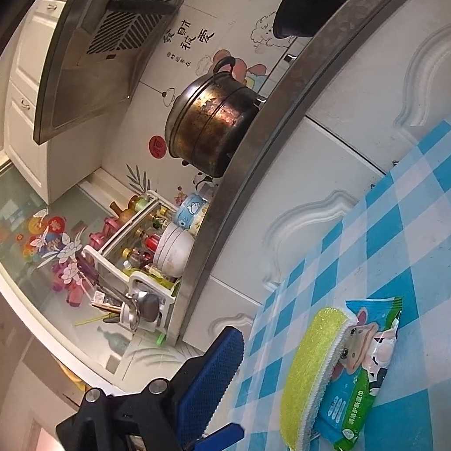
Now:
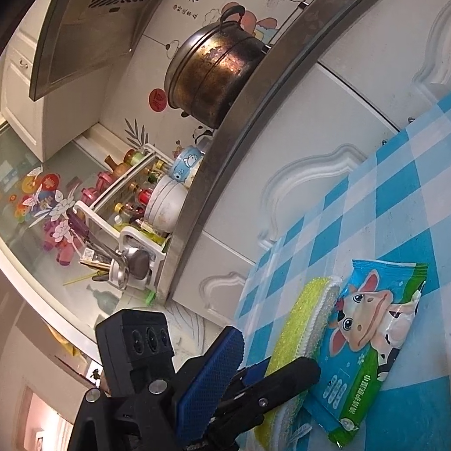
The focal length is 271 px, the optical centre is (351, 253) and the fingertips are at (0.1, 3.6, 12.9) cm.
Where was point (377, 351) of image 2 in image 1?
[367, 371]
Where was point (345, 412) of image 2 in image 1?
[345, 423]
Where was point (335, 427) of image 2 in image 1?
[339, 438]
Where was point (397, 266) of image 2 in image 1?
[380, 302]
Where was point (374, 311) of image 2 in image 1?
[364, 340]
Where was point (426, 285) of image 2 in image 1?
[403, 314]
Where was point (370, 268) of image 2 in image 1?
[360, 306]
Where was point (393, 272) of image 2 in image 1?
[378, 307]
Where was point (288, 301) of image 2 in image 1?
[294, 338]
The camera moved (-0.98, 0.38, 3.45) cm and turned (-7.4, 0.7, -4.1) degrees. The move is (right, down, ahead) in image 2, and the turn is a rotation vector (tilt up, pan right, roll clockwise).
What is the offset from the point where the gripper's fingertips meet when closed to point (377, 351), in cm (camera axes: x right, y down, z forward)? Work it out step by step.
In image 1: (367, 371)
Lens distortion: small
Corrected for the turn = (367, 371) rotated by (7.4, -0.7, 4.1) degrees = (356, 332)
Disparity in x = 356 - 377 = -21 px
Pixels from centre = 356 - 351 = 5 px
Depth = (focal length × move right - pixels from centre × move ahead) / disparity = (271 × (-0.98) - 5 × 3.45) / (-21) = (-265.58 - 17.25) / (-21) = -282.83 / (-21) = 13.5 cm
Right of the camera ≈ 1.4 cm
Down from the camera ≈ 5.1 cm
Offset = (right, down, depth) - fingertips = (1.4, 5.1, 13.5) - (0.1, 3.6, 12.9) = (1.3, 1.5, 0.6) cm
Is that point where the fingertips would close? maybe
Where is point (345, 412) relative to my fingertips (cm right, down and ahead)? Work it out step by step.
In image 1: (345, 423)
Lens distortion: too large to triangulate
Depth ≈ 13.4 cm
Right of the camera ≈ -0.3 cm
Down from the camera ≈ 8.9 cm
Offset = (right, down, depth) - fingertips = (-0.3, 8.9, 13.4) - (0.1, 3.6, 12.9) = (-0.4, 5.3, 0.5) cm
Is that point where the fingertips would close? no
